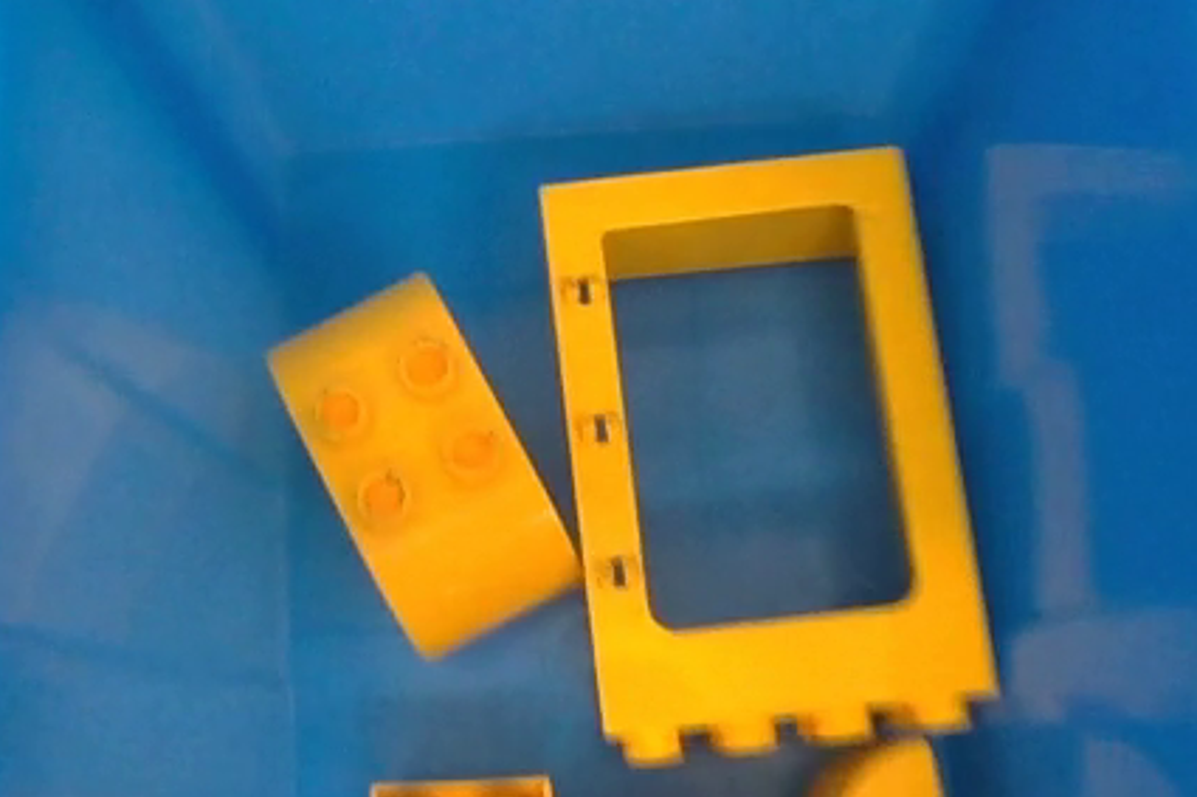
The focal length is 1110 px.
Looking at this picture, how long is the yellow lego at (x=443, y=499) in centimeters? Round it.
~6 centimetres.

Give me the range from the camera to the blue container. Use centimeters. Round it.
~18 centimetres.

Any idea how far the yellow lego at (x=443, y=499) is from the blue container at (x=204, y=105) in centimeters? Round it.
~8 centimetres.

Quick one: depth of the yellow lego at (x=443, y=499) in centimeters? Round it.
~18 centimetres.

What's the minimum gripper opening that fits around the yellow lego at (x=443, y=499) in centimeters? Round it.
~3 centimetres.

